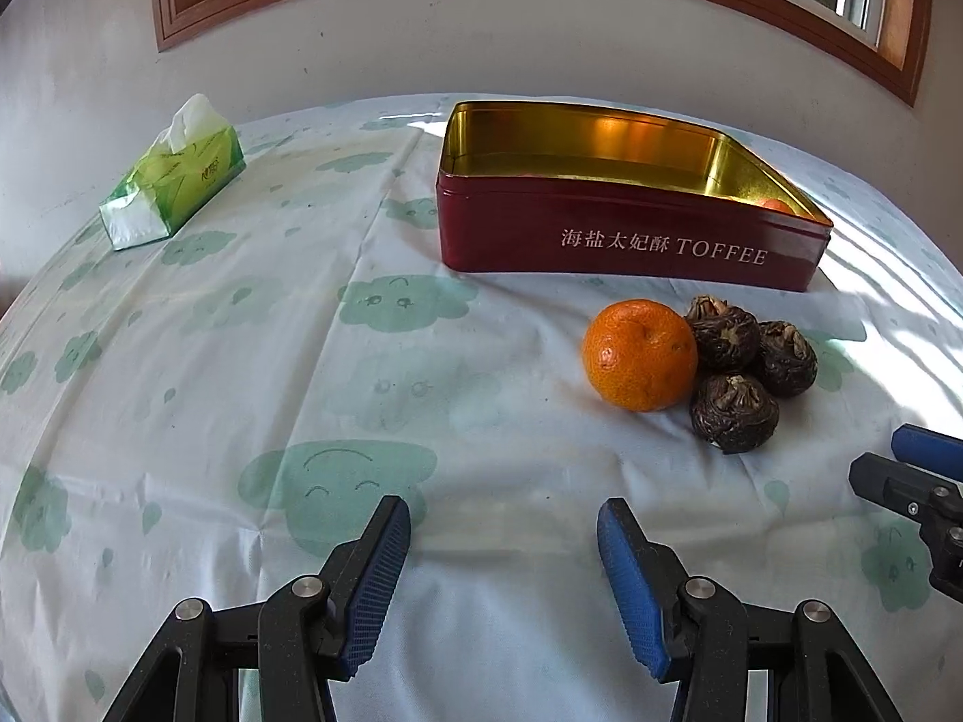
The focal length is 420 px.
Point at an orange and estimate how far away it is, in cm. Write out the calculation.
Pixel: (637, 344)
Endpoints: (639, 299), (639, 411)
Apparent size = 411 − 299 = 112 px
True size ≈ 3.9 cm
Depth = focal length × true size / apparent size = 420 × 3.9 / 112 = 14.6 cm
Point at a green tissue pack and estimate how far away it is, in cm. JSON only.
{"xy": [194, 157], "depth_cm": 25.0}
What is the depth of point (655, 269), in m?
0.206
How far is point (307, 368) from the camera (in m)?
0.162
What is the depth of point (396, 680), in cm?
9.4
